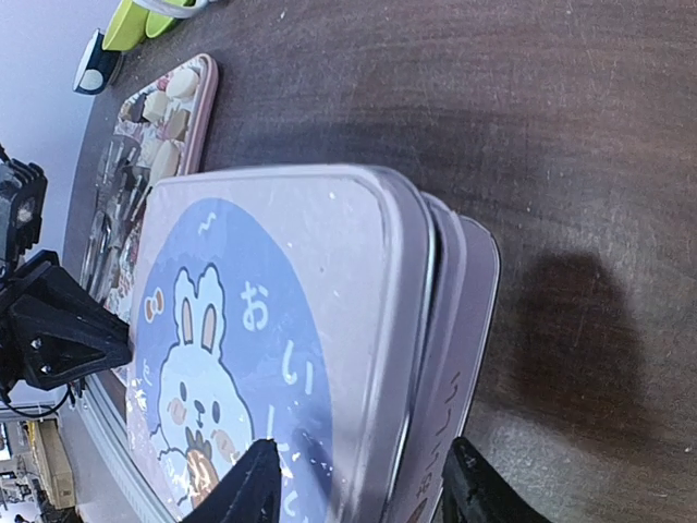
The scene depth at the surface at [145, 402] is 18.3cm.
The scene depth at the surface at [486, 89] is 14.0cm.
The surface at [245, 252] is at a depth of 11.9cm.
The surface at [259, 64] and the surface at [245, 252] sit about 18.0cm from each other.
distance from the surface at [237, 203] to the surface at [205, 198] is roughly 2.7cm
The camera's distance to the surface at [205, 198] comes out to 14.1cm.
